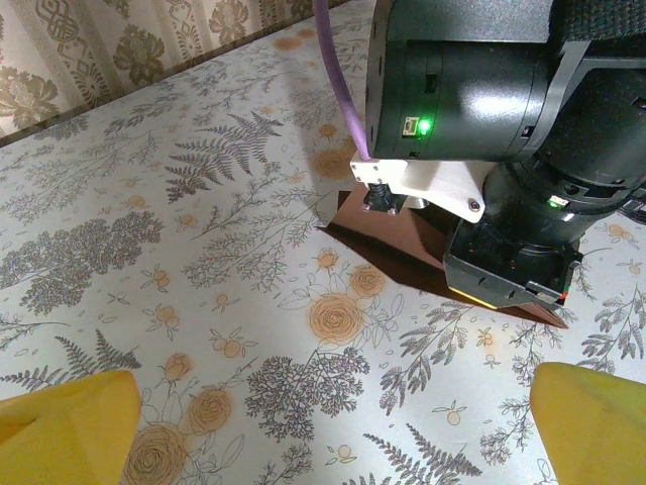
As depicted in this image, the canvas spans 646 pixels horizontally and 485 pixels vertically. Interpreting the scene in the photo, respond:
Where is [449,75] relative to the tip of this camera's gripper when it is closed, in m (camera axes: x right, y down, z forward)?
(0.037, -0.087, 0.028)

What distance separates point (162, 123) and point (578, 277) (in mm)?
444

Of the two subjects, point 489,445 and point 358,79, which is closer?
point 489,445

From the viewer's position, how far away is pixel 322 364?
0.274m

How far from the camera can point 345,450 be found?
240 millimetres

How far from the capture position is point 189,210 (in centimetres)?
36.3

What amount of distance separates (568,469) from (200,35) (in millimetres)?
611

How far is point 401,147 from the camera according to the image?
14.0 centimetres

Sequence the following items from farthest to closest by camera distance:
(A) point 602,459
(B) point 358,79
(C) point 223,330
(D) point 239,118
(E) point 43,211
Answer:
(B) point 358,79 → (D) point 239,118 → (E) point 43,211 → (C) point 223,330 → (A) point 602,459

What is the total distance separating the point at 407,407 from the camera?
25.6 cm

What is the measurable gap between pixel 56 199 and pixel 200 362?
0.232m

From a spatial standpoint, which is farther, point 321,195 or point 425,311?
point 321,195

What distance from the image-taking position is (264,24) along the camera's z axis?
23.89 inches

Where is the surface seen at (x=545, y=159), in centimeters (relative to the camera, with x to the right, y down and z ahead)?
(9.2, -3.5, 16.3)

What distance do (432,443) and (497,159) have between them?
0.183 metres

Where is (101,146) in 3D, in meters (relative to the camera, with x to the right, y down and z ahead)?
(-0.243, -0.105, 0.421)

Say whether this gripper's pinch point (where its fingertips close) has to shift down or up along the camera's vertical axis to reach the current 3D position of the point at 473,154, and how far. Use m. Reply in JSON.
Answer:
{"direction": "up", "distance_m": 0.067}

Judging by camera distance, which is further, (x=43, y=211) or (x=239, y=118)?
(x=239, y=118)

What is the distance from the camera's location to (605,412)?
0.229ft

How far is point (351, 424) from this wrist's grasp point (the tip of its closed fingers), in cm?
17.6

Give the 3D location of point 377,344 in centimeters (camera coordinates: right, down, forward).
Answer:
(3.6, 7.3, 28.3)

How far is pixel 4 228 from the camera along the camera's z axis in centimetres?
34.9

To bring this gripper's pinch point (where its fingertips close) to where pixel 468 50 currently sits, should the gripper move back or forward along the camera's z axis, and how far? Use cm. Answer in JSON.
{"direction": "forward", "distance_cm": 2.6}

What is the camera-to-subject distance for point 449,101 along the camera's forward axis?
4.95 inches

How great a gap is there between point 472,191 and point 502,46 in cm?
10.3

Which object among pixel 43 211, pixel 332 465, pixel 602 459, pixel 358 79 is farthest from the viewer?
pixel 358 79

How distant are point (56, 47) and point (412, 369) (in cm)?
49.5
